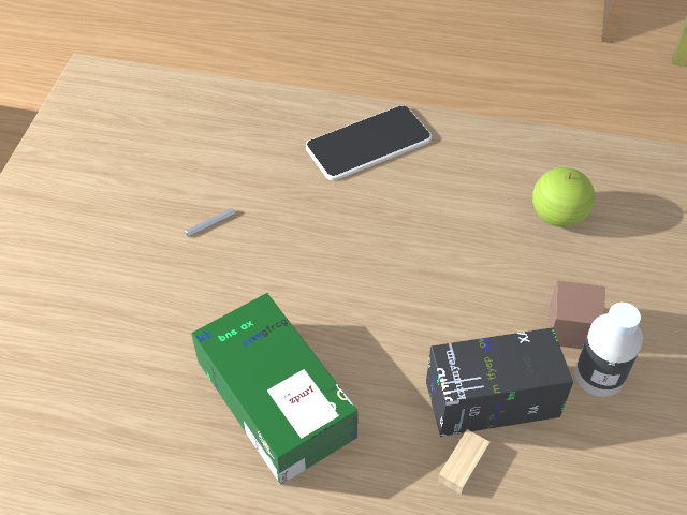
Looking through the camera, the block at x=464, y=461 is about 36.0 inches away.
Measured from the camera, the cube at x=574, y=311 is 38.6 inches away.
The scene depth at pixel x=491, y=243 is 43.5 inches.
Of the phone at x=367, y=142 and pixel x=620, y=428, nearest the camera position is pixel x=620, y=428.
Pixel x=610, y=394 lies at roughly 38.3 inches from the camera.
Pixel x=347, y=160 appears at a camera distance of 46.3 inches.
Pixel x=458, y=65 lies at roughly 94.2 inches from the camera.
